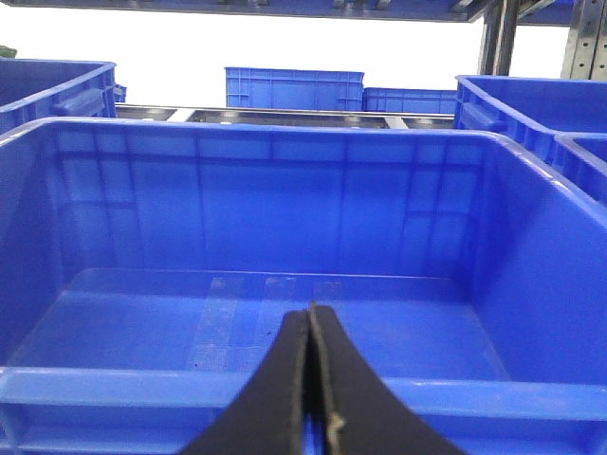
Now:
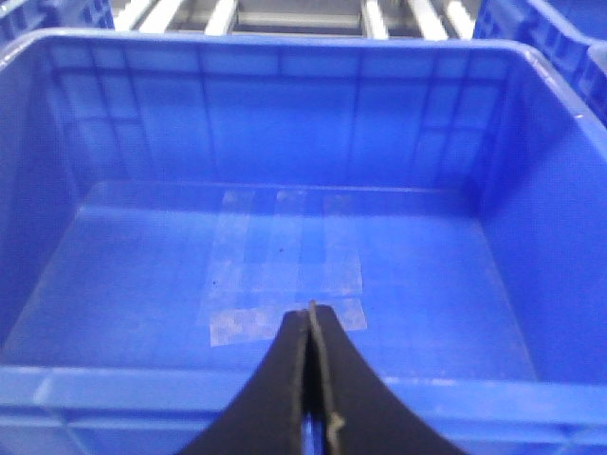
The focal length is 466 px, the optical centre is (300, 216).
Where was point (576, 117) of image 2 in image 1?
[550, 181]
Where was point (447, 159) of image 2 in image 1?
[434, 244]
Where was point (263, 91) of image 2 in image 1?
[255, 174]
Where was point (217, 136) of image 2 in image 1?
[209, 219]
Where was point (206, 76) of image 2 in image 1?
[201, 160]
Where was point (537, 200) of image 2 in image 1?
[526, 268]
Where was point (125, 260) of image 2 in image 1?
[103, 342]
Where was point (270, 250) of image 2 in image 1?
[258, 333]
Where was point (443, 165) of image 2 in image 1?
[431, 250]
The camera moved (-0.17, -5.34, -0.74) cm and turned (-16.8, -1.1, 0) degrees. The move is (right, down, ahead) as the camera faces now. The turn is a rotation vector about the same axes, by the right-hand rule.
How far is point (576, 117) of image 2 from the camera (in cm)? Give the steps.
Same point in image 1: (550, 181)
Lens distortion: small
Without the rotation = (550, 181) rotated by (16.8, 1.1, 0) degrees = (580, 35)
Disparity in y = 35 - 117 = -82 px
Pixels from centre = 35 - 216 = -181 px
Depth = (focal length * move down - pixels from centre * move ahead) / disparity = (466 * (-5.34) - (-181) * (-0.74)) / (-82) = (-2488.44 - 133.94) / (-82) = -2622.38 / (-82) = 32.0 cm
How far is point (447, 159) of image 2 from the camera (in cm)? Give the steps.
Same point in image 1: (434, 244)
Lens distortion: small
Without the rotation = (434, 244) rotated by (16.8, 1.1, 0) degrees = (447, 105)
Disparity in y = 105 - 159 = -54 px
Pixels from centre = 105 - 216 = -111 px
Depth = (focal length * move down - pixels from centre * move ahead) / disparity = (466 * (-5.34) - (-111) * (-0.74)) / (-54) = (-2488.44 - 82.14) / (-54) = -2570.58 / (-54) = 47.6 cm
